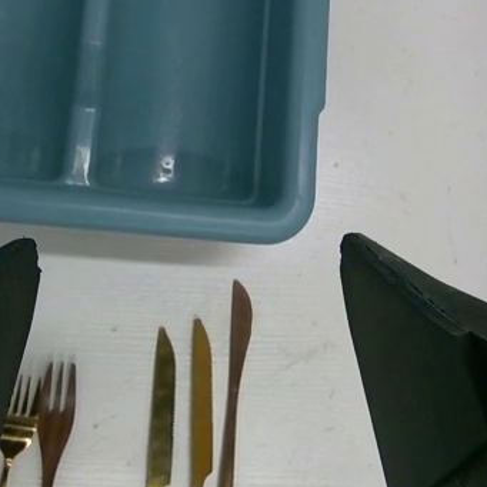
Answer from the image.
In a left-to-right mirrored copy of this picture, which half holds the gold fork at pixel (20,427): left or right?
Right
Would the centre of the photo get closer to the gold fork at pixel (20,427) if the gold fork at pixel (20,427) were nudged slightly rightward?
Yes
If air were blown at the tray at pixel (60,27) from the photo's middle outward, which way would the tray at pixel (60,27) be pushed, left or right?
Left
To drag the tray at pixel (60,27) toward the centre of the photo, which way should it be pulled, right or left?
Right
